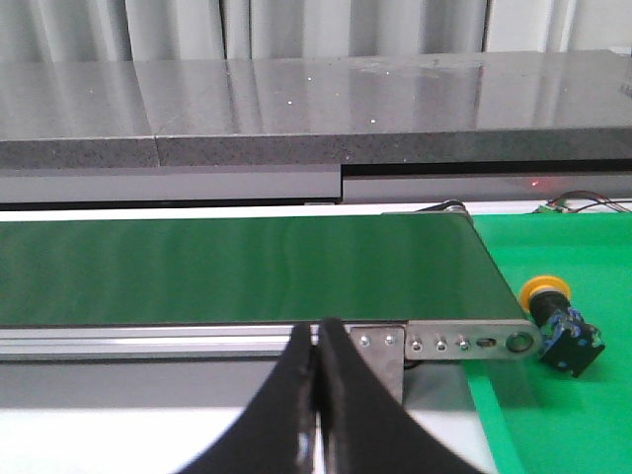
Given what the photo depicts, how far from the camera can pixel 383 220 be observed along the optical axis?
1.400 ft

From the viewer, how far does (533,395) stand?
1.085 ft

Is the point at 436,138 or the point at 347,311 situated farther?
the point at 436,138

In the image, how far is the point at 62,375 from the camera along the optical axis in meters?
0.382

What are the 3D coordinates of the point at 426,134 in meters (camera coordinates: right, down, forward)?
(0.125, -0.108, 0.570)

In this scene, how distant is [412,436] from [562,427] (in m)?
0.292

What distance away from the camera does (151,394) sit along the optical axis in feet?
1.179

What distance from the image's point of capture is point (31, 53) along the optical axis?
42.83 inches

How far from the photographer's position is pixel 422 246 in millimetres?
385

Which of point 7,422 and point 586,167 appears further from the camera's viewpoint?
point 586,167

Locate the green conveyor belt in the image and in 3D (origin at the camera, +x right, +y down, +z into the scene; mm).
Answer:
(237, 267), at (-63, 31, 370)

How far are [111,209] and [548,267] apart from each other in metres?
0.529

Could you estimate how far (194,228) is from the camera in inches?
16.84

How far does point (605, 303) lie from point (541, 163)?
0.751 feet

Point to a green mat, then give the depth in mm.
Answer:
(563, 415), 315 mm

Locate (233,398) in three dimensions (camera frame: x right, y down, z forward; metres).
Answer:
(-0.062, 0.124, 0.350)

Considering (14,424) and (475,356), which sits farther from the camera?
(14,424)

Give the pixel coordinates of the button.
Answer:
[557, 325]

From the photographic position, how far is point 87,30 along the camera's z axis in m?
1.085

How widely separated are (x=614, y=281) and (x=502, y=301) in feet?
0.644
